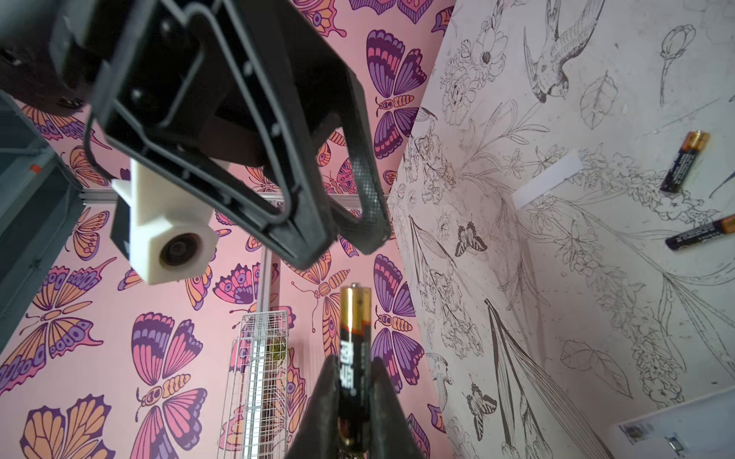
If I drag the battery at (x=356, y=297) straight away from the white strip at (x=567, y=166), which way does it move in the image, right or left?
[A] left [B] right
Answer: [A]
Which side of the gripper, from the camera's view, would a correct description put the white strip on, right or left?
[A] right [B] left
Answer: [A]
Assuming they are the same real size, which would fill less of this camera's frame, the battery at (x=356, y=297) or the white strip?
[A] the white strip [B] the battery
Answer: [A]
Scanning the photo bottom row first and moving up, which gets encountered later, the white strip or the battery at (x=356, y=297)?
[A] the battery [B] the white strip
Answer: [B]
